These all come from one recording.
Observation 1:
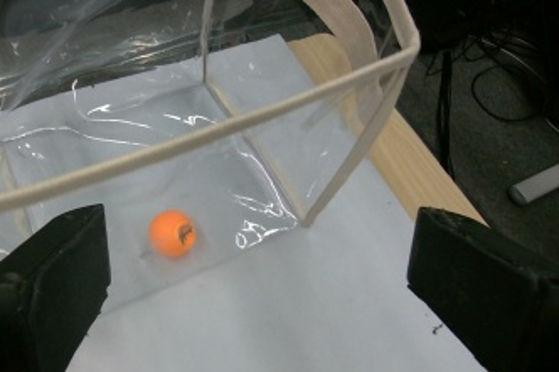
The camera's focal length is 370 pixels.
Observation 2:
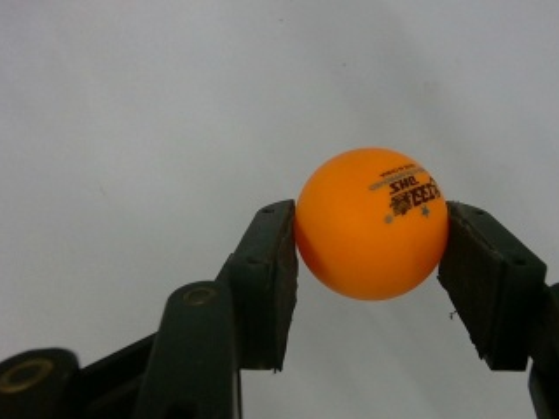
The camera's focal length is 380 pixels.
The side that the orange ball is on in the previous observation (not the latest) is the left.
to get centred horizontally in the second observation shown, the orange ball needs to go left.
